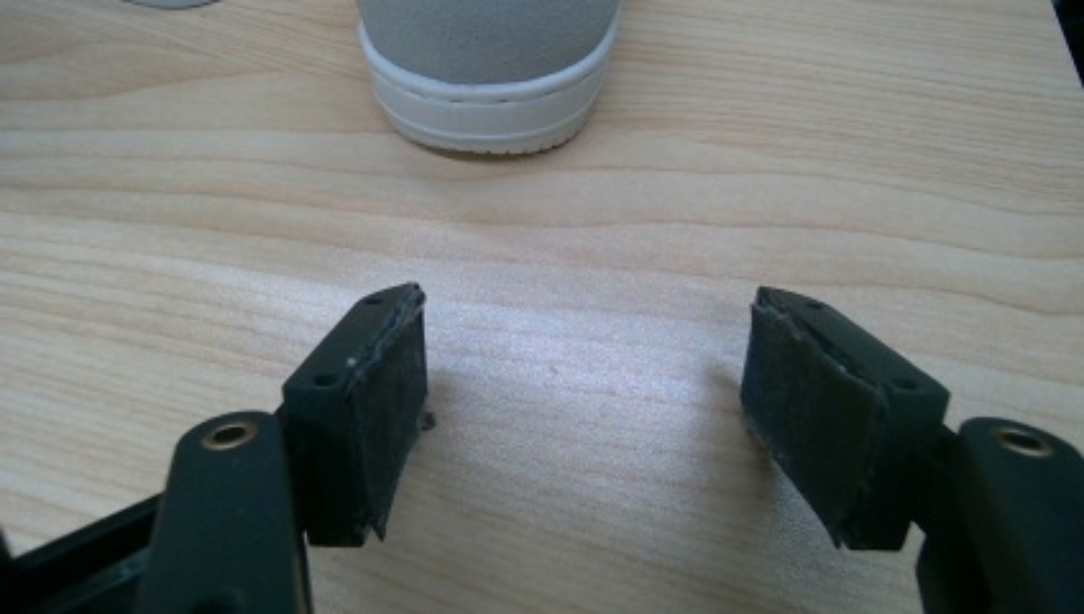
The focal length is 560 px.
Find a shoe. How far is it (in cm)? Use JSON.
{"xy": [487, 67], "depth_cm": 11.2}
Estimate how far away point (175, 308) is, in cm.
11.5
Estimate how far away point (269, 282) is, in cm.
11.8
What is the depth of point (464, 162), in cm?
13.5
